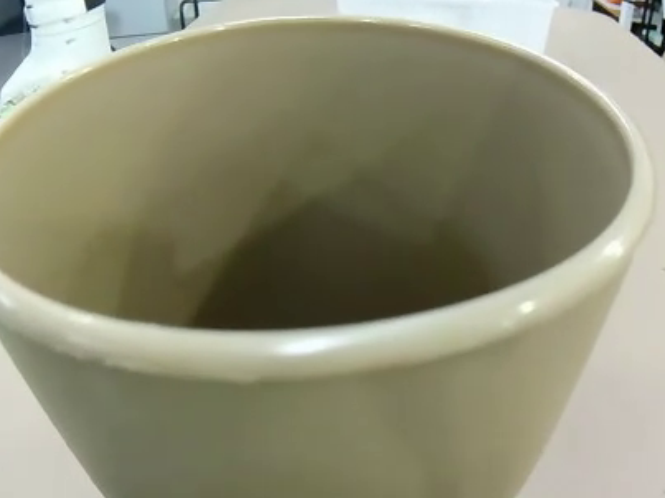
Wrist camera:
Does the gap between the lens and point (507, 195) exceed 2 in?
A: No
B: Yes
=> B
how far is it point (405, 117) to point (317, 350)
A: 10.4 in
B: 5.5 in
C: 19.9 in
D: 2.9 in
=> D
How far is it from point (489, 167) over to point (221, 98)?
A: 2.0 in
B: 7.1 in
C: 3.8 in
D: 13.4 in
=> A
